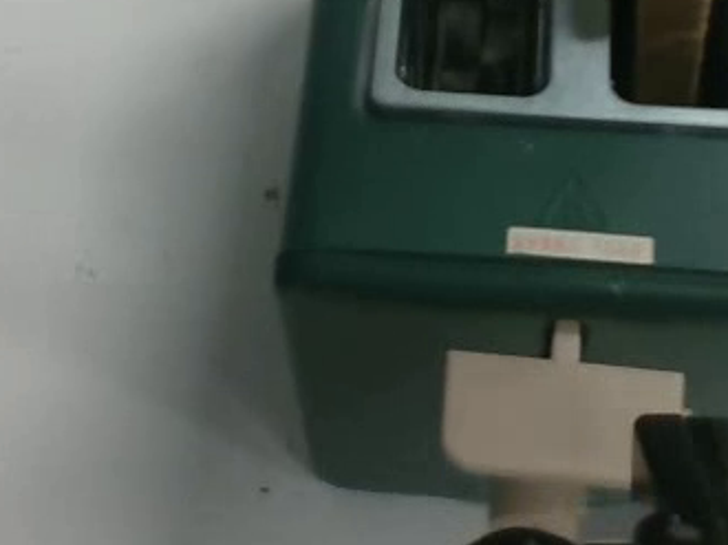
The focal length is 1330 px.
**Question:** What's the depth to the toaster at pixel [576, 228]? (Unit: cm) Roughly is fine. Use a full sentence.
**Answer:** Along the camera's viewing axis, the toaster at pixel [576, 228] is 27 centimeters out.

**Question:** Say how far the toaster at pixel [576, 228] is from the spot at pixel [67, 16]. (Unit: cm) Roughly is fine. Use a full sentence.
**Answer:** The straight-line distance between the toaster at pixel [576, 228] and the spot at pixel [67, 16] is 28 centimeters.

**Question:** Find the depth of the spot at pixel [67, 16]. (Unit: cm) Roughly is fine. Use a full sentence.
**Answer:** The spot at pixel [67, 16] is at a depth of 50 centimeters.

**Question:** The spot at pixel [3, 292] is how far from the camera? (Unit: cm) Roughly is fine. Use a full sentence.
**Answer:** From the viewpoint of this photo, the spot at pixel [3, 292] is 45 centimeters away.

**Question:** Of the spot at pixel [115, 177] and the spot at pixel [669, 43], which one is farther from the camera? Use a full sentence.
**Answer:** Checking the spot at pixel [669, 43] against the spot at pixel [115, 177], the farther from the camera turns out to be the spot at pixel [115, 177].

